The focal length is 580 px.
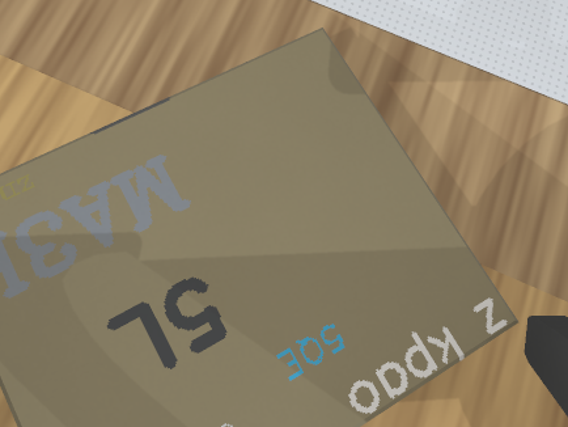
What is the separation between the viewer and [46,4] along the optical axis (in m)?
0.134

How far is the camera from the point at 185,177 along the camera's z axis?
0.339 feet

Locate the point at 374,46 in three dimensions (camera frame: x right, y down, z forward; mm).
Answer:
(23, -42, 145)

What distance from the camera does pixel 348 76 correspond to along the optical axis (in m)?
0.114

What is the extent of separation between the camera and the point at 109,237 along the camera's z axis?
9.8 cm

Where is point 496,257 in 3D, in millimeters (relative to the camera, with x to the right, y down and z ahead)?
(48, 10, 135)

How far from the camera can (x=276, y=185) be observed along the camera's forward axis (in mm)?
106

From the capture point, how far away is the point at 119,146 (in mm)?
103

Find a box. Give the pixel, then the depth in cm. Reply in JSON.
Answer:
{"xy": [215, 283], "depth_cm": 9.9}

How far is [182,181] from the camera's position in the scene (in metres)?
0.103

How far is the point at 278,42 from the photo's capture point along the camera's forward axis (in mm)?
141
